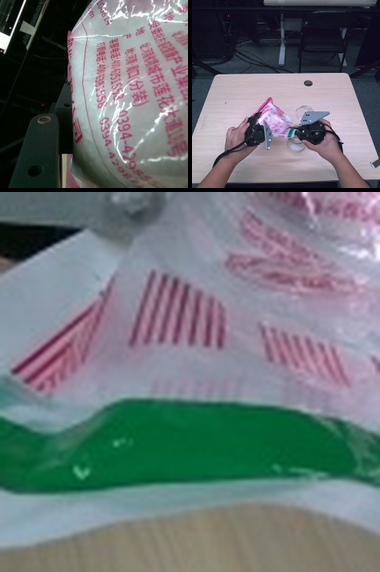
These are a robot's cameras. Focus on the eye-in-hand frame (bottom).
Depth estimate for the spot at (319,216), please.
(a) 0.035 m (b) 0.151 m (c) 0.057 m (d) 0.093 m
b
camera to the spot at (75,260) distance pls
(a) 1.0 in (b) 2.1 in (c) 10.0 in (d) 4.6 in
d
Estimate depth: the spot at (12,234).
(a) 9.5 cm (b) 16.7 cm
b
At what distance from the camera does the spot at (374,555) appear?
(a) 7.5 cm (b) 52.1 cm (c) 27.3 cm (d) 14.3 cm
c
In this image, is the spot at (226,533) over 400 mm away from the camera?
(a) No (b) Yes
a
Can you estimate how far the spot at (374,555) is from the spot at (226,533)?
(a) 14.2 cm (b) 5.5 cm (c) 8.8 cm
b
